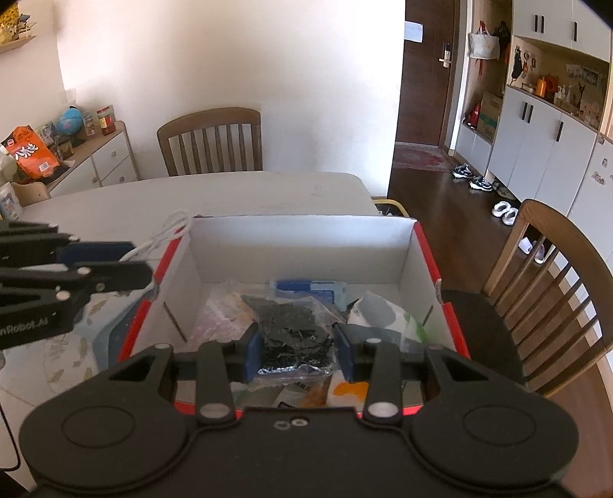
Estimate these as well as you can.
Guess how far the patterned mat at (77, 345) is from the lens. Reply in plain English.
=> The patterned mat at (77, 345) is at a depth of 12.0 in.
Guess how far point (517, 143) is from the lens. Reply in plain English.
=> Point (517, 143) is at a depth of 61.0 in.
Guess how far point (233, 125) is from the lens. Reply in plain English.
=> Point (233, 125) is at a depth of 44.0 in.
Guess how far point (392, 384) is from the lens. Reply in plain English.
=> Point (392, 384) is at a depth of 2.6 in.
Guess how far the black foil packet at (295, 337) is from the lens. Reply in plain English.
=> The black foil packet at (295, 337) is at a depth of 5.0 in.
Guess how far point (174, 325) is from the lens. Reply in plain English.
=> Point (174, 325) is at a depth of 11.2 in.
